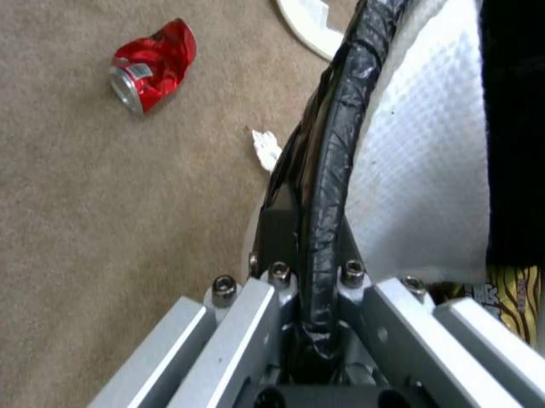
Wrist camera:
The distance from the camera to the crushed red can is 36.2 cm.
From where the picture was taken, the small tissue scrap is about 50.1 cm away.
At its longest, the crushed red can measures roughly 12.7 cm.
